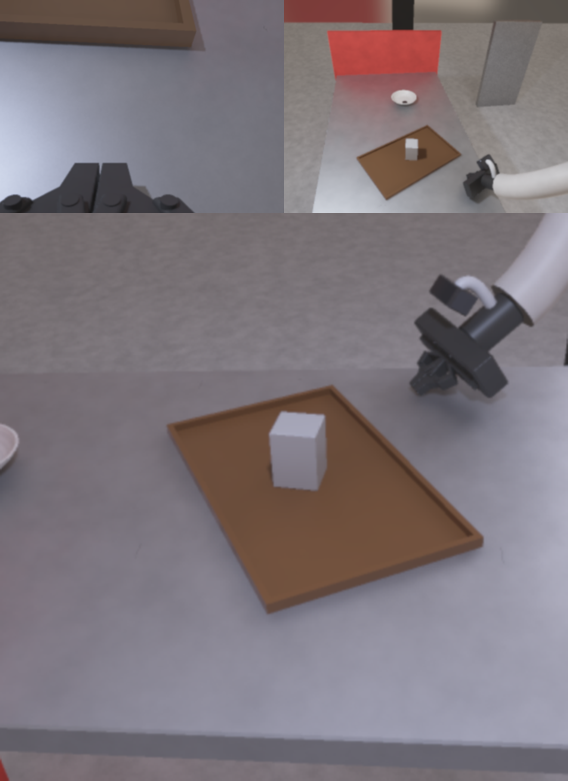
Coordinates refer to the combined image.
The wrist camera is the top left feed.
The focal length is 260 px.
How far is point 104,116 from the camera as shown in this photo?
116 mm

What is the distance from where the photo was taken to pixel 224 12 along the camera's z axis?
0.176 metres

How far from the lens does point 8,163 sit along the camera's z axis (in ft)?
0.320

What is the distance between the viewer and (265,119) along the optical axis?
12.4 centimetres

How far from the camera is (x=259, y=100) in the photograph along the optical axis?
0.131m

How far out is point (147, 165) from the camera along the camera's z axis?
0.339 feet

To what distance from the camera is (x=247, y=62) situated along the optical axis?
0.148 meters

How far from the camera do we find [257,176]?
106mm
